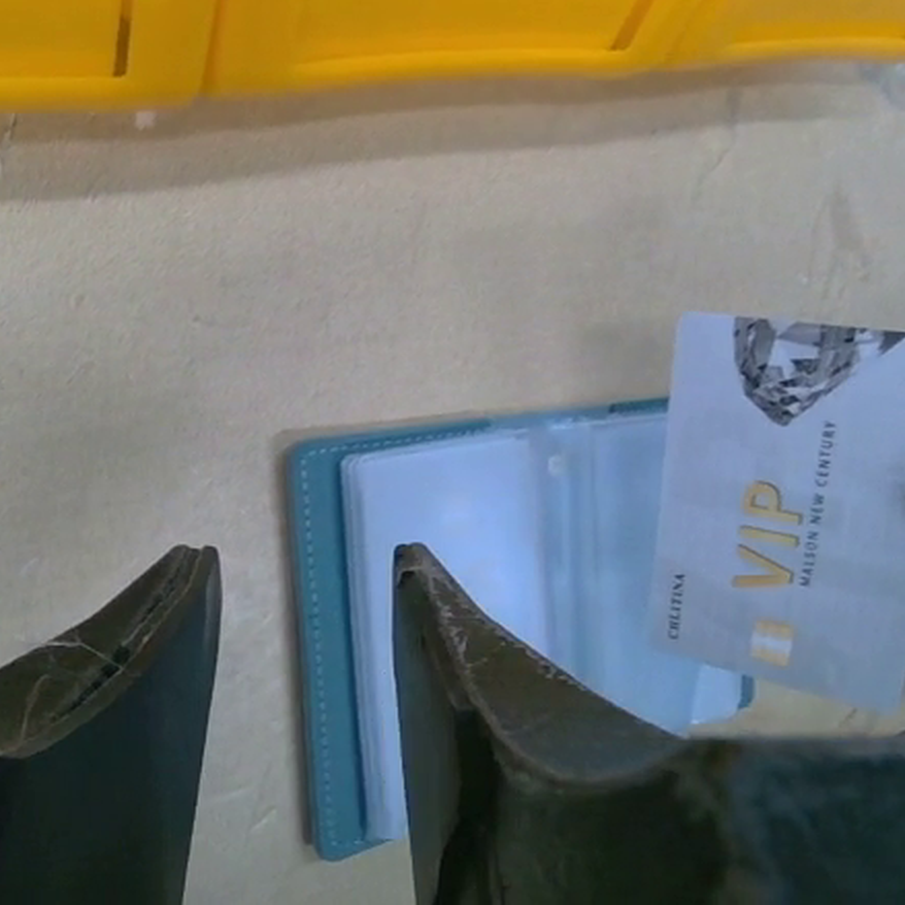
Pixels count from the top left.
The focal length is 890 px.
In a horizontally flipped, selfie-style version of this photo, is the card seen at (813, 405) on the left or right?

left

If the card seen at (813, 405) were slid straight up to the top edge of the photo, would it still be in the left half?

no

